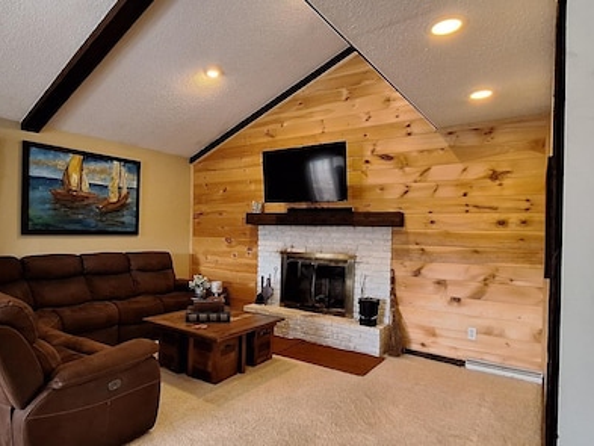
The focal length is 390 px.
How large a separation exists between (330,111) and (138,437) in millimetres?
3861

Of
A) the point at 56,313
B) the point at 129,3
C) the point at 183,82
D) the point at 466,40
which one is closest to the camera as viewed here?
the point at 466,40

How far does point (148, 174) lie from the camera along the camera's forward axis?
520 cm

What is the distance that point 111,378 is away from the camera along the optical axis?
2075 millimetres

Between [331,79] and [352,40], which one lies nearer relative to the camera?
[352,40]

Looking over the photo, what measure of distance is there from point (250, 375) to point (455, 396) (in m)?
1.65

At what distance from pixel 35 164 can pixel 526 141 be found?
16.0 ft

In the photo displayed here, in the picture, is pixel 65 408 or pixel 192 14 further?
pixel 192 14

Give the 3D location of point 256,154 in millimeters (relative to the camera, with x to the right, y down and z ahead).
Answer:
(-575, -913, 5274)

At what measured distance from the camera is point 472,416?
9.68 feet

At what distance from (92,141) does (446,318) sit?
14.5ft

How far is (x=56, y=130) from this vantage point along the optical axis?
416 centimetres

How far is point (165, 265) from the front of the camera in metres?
4.96

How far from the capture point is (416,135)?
430 centimetres

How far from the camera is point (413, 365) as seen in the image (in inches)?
156

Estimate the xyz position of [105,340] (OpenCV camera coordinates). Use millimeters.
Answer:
(-1916, 1172, 3718)

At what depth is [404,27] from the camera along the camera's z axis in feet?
6.80

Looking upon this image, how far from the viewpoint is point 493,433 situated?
273 cm

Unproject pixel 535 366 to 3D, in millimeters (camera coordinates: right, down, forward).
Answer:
(2084, 1275, 3787)

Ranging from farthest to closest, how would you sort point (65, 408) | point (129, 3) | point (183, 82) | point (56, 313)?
point (183, 82)
point (56, 313)
point (129, 3)
point (65, 408)

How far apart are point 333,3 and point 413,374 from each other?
3.15m

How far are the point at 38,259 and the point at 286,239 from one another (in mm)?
2792

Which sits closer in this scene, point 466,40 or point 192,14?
point 466,40
